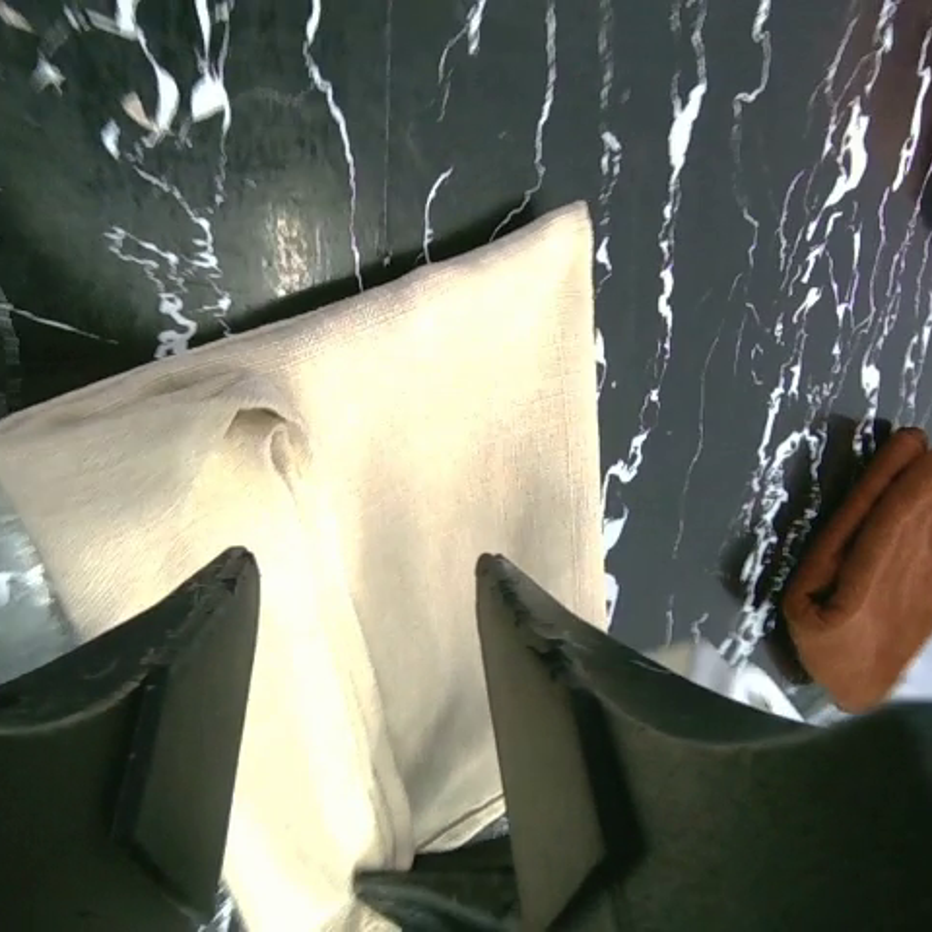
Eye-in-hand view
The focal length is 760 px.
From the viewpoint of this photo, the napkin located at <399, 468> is 23.2 centimeters away.
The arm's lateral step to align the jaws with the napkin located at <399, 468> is 0.7 centimeters right.
